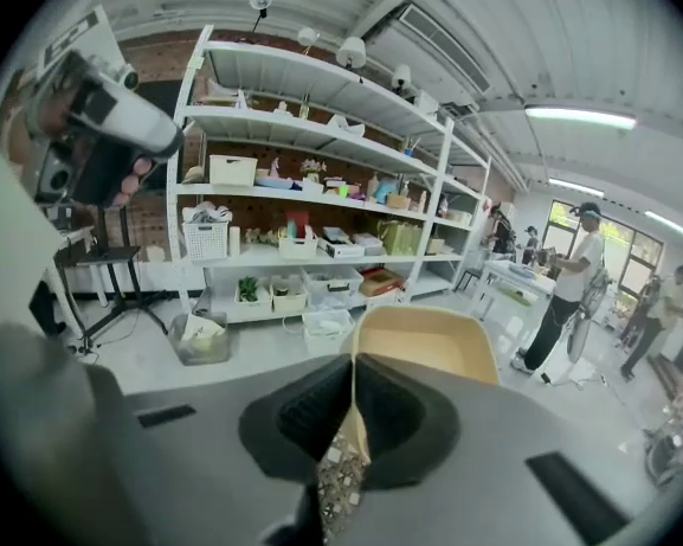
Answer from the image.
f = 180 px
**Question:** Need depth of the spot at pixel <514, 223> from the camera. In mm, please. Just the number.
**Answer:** 3542

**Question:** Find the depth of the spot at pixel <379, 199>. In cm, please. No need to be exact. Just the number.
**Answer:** 133

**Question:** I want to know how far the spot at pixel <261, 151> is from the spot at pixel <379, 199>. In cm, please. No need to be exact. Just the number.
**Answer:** 110

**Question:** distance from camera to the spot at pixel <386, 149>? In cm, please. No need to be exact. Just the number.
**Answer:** 109

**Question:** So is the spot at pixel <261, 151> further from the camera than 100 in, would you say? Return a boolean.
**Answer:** False

